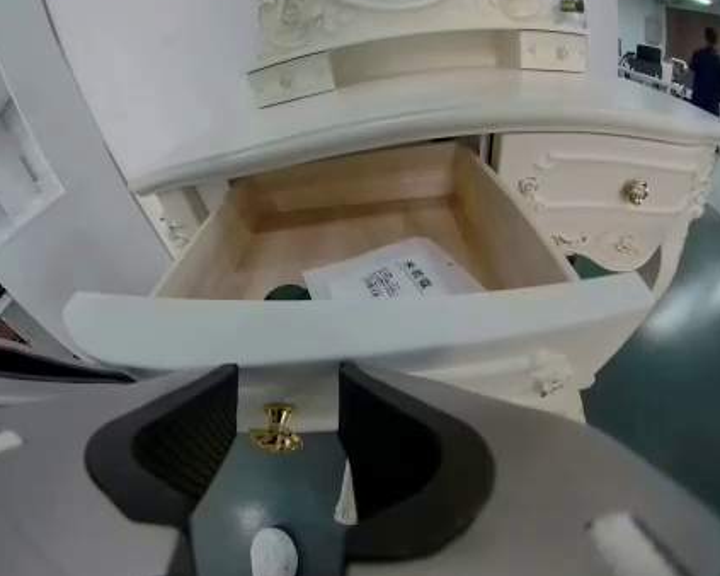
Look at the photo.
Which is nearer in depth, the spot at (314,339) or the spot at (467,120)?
the spot at (314,339)
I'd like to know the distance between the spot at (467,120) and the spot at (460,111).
1.1cm
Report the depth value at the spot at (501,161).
25.9cm
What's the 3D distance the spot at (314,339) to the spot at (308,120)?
26.4cm
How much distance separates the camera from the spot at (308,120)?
25.7cm
